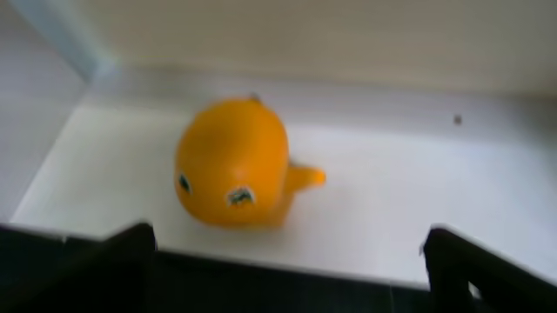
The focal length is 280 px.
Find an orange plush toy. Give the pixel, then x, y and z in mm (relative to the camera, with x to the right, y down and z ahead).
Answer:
(232, 163), at (-20, 3, 141)

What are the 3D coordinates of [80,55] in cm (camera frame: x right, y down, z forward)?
(-21.2, -11.3, 30.9)

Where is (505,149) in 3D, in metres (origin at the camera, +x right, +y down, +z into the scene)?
(0.215, -0.007, 0.258)

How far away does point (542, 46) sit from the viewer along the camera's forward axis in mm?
229

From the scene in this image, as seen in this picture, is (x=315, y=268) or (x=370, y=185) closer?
(x=315, y=268)

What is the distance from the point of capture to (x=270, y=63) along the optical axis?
0.292m

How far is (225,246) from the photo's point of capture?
0.759ft

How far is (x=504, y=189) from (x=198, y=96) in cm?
30.1

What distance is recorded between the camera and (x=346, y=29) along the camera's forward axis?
243 millimetres

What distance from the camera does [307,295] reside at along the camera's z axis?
0.221 metres

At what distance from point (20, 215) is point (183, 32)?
0.740 ft

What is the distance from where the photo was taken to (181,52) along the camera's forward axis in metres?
0.299

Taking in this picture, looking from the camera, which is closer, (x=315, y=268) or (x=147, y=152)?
(x=315, y=268)

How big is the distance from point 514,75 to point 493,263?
27.8cm

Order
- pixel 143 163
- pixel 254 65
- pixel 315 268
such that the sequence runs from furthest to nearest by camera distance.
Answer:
pixel 254 65 > pixel 143 163 > pixel 315 268

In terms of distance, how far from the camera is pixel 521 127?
267 mm

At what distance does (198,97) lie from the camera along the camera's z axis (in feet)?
0.990

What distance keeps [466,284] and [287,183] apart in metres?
0.131
